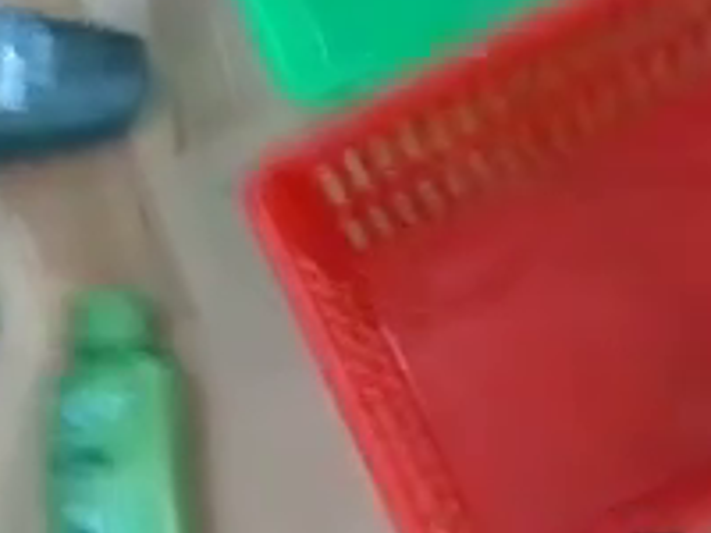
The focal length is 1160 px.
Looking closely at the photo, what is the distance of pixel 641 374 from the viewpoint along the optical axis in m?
0.294

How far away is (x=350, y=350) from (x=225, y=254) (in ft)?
0.234

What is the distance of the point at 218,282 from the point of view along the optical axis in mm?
320

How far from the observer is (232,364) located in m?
0.312

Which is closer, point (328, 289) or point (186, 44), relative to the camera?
point (328, 289)

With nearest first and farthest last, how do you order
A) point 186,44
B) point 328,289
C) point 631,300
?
point 328,289 < point 631,300 < point 186,44

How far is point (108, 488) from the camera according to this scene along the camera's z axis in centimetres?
28.0

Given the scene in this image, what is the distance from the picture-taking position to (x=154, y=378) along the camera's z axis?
0.958 feet

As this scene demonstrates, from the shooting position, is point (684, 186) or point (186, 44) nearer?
point (684, 186)

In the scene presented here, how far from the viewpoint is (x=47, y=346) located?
0.322 meters

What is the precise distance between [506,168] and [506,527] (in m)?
0.090

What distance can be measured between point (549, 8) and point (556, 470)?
10.8 cm

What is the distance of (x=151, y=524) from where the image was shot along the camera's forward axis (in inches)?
10.95

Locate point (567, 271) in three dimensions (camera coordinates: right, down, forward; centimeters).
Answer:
(5.2, 0.2, 30.5)

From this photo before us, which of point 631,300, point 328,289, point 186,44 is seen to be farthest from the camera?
point 186,44

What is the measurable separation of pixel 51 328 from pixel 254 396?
63mm

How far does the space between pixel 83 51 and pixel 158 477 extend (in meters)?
0.123

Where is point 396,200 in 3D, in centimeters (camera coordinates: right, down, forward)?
(0.9, -1.6, 29.5)

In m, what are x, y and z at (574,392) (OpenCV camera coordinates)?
(0.053, 0.032, 0.295)

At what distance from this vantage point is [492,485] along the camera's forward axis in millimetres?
290

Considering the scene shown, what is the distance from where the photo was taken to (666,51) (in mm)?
294

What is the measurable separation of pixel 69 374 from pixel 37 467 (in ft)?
0.114
